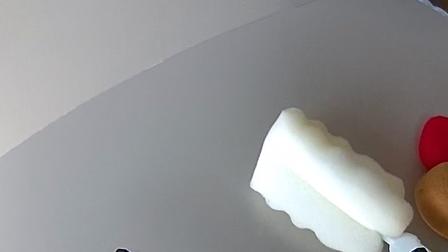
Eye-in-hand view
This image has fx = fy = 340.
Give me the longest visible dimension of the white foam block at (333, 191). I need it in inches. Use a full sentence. The actual length of the white foam block at (333, 191) is close to 3 inches.
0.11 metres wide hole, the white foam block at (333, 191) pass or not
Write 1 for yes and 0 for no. 1
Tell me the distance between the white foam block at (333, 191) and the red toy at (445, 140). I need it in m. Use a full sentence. The vector from the white foam block at (333, 191) to the red toy at (445, 140) has a length of 0.10 metres.
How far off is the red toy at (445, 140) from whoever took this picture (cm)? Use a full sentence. The red toy at (445, 140) sits 20 centimetres from the camera.
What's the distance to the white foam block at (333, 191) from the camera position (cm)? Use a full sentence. The z-distance from the camera to the white foam block at (333, 191) is 16 centimetres.
